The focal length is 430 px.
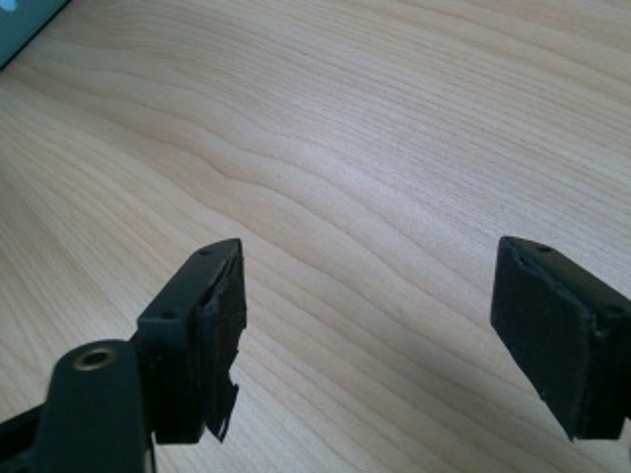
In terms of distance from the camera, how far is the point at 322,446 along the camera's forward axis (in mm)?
134

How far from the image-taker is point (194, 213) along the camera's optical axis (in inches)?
7.23

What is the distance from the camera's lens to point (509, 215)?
0.484ft

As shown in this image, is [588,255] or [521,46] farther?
[521,46]

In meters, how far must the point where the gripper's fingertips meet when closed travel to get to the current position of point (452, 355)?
0.049

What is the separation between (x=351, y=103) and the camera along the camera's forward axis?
18.6 cm

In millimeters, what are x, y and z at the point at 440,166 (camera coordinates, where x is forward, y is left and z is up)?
(162, -48, 27)

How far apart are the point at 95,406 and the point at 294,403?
0.095 m

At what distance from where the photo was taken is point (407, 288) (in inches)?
5.78

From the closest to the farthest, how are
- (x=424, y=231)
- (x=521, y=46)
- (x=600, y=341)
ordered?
(x=600, y=341) → (x=424, y=231) → (x=521, y=46)

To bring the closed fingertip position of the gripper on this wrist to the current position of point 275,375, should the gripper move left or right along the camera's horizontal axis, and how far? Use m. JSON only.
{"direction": "left", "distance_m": 0.027}

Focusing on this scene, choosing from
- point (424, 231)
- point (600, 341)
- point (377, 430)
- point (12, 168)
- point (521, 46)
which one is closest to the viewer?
point (600, 341)

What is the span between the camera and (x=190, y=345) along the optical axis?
2.66 inches

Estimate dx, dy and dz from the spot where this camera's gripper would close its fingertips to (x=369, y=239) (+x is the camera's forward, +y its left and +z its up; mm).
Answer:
(46, -7, 5)

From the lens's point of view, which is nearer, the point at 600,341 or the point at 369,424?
the point at 600,341

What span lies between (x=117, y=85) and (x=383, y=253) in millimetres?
175

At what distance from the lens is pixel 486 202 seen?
0.498ft

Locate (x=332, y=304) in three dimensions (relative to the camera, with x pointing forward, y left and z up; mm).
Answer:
(152, -6, -24)

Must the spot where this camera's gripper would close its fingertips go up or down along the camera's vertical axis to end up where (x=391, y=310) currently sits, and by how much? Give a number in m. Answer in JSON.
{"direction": "down", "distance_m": 0.019}

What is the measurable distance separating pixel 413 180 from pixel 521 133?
0.045m

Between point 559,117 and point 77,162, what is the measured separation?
0.217m

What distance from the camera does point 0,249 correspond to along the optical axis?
0.672 ft

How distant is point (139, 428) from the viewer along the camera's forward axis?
0.052 metres

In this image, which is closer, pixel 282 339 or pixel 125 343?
pixel 125 343

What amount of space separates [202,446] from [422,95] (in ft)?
0.515

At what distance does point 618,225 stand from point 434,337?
0.233 ft

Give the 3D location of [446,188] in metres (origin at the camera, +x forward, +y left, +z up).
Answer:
(0.158, -0.049, 0.018)
